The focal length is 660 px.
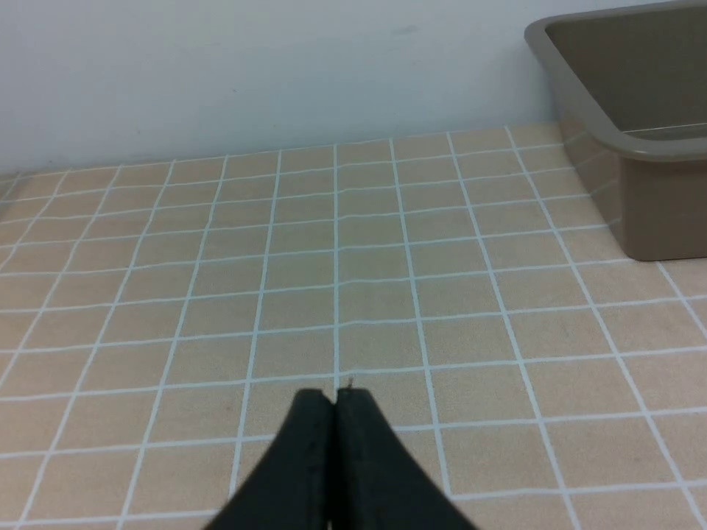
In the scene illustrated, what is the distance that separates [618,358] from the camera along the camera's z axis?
0.343 meters

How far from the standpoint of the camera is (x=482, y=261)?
42.1 centimetres

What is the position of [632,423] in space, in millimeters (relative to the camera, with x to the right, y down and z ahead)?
(126, 72, 309)

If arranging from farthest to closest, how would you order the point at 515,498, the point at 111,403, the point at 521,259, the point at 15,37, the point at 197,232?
the point at 15,37, the point at 197,232, the point at 521,259, the point at 111,403, the point at 515,498

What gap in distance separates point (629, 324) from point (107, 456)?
276 mm

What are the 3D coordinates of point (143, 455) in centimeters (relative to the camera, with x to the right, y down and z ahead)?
(-10.1, 9.2, 31.7)

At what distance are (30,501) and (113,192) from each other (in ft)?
0.982

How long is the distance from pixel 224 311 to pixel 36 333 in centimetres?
11.7

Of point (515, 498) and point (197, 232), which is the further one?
point (197, 232)

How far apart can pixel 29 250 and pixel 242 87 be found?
212mm

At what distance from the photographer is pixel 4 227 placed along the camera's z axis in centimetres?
51.1

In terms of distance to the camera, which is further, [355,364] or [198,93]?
[198,93]

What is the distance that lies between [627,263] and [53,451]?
334mm

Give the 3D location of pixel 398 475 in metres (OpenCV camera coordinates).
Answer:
(0.006, 0.027, 0.086)

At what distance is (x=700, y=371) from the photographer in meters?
0.332

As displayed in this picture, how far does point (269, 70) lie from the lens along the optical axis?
54.2 cm

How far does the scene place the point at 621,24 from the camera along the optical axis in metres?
0.489

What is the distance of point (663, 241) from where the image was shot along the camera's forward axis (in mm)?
388

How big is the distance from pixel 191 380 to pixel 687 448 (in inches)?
9.45

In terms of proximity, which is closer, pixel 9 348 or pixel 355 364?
pixel 355 364

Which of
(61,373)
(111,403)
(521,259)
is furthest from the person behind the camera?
(521,259)

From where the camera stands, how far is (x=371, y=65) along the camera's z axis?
0.540 m

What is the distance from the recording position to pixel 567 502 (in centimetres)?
27.9
